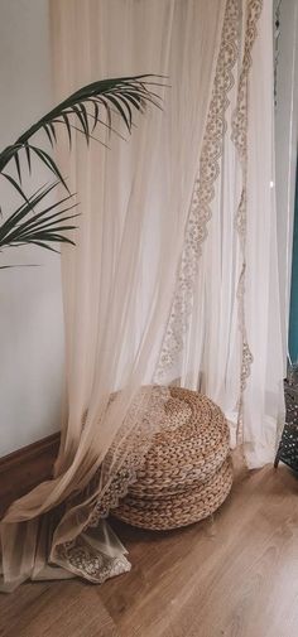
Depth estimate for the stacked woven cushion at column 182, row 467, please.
1.56 metres
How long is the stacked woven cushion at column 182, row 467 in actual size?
0.53 metres
